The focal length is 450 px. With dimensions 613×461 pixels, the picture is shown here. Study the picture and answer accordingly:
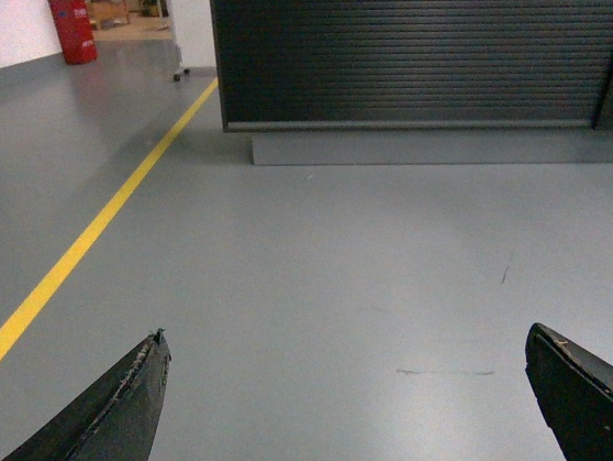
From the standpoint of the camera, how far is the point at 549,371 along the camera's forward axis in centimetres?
8.9

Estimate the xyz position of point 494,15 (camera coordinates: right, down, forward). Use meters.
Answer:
(0.616, -0.703, 1.468)

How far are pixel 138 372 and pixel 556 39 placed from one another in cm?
178.7

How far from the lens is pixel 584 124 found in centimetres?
161.9

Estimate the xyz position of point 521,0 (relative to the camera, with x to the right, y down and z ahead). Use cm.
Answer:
(69.2, -74.3, 144.8)

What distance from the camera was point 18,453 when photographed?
0.216 ft

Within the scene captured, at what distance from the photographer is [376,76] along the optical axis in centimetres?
154.4

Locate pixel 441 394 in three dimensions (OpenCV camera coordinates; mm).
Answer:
(239, 292, 779)

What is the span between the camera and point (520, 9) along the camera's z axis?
1458 mm

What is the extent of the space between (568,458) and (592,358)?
0.021m

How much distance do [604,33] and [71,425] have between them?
1.876 meters

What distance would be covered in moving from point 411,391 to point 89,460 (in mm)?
794

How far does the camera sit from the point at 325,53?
151.1cm

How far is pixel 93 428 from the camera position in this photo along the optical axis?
0.070 m

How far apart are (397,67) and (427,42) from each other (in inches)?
4.97

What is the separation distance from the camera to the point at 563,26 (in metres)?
1.478

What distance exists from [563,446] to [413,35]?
62.93 inches

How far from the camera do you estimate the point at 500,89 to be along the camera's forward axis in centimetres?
156.6
